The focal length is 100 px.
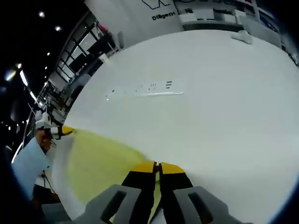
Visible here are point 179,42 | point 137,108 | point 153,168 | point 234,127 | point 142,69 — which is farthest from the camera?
point 179,42

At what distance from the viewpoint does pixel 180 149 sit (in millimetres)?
143

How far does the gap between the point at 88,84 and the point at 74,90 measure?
6.806 feet

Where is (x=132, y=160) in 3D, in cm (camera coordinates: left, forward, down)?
(3.9, 14.8, 7.2)

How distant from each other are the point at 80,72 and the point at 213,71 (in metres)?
2.489

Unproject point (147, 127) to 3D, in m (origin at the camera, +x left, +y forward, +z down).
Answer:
(0.016, 0.186, 0.021)

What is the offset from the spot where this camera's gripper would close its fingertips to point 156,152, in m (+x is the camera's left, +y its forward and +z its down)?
(0.010, 0.027, 0.003)

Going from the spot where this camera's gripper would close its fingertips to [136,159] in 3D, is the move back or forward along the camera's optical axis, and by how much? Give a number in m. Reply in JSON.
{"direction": "forward", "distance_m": 0.020}

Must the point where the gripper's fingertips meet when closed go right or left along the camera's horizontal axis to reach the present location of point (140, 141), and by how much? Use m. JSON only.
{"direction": "left", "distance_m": 0.038}

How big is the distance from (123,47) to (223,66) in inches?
73.81

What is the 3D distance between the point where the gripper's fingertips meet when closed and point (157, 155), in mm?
26

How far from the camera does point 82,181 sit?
147mm

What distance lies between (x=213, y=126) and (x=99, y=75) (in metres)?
0.690

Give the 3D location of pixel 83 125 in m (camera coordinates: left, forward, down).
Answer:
(0.274, 0.301, 0.031)

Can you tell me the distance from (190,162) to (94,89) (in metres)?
0.528

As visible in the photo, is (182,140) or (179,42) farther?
(179,42)

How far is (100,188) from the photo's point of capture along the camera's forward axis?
0.423ft

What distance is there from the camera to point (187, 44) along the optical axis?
1.056ft

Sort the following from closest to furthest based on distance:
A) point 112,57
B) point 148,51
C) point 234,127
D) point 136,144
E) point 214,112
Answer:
point 234,127, point 214,112, point 136,144, point 148,51, point 112,57

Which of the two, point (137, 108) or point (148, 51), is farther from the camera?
point (148, 51)

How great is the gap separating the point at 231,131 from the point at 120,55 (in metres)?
0.770

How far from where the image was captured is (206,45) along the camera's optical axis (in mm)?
272

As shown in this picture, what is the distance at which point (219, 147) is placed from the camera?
119 millimetres

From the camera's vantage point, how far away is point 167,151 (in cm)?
14.9

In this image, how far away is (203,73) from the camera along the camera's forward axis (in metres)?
0.202

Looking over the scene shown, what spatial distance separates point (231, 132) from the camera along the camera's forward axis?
121mm

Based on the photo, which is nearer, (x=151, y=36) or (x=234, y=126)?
(x=234, y=126)
